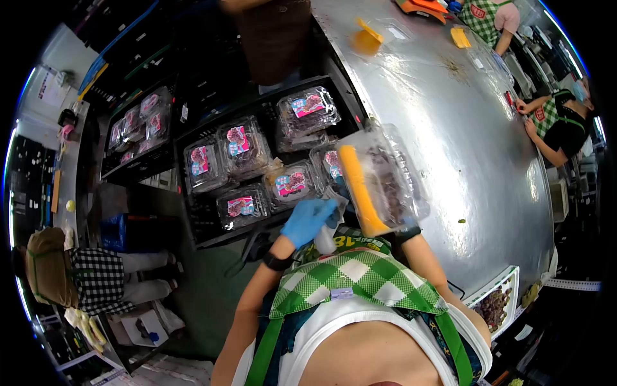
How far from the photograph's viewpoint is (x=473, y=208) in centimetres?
49.9

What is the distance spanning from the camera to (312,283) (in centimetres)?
23.5

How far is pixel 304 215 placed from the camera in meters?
0.32

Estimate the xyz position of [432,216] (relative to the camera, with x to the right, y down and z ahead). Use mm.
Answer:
(367, 51, 505)

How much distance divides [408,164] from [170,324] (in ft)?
6.30

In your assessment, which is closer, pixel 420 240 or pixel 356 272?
pixel 356 272

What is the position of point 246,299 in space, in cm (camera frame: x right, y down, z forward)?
(-11.7, 18.8, 32.9)

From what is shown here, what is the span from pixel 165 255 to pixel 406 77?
190.4cm

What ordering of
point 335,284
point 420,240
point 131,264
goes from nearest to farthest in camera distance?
point 335,284, point 420,240, point 131,264

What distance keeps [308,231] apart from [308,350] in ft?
0.60

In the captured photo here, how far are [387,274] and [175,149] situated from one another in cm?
70.1

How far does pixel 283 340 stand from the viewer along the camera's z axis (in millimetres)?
173

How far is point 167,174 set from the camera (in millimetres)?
1119

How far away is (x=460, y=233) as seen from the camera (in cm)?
49.0

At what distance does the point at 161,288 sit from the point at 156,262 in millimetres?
214

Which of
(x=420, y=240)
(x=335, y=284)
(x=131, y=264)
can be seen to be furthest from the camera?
(x=131, y=264)

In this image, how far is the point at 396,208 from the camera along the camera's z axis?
0.26 meters

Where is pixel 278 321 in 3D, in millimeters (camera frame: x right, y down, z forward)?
(-35, 142, 198)

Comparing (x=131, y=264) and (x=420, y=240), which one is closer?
(x=420, y=240)

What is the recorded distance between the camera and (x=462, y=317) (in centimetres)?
14.1

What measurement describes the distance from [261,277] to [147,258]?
4.471 ft

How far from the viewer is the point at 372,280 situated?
222mm
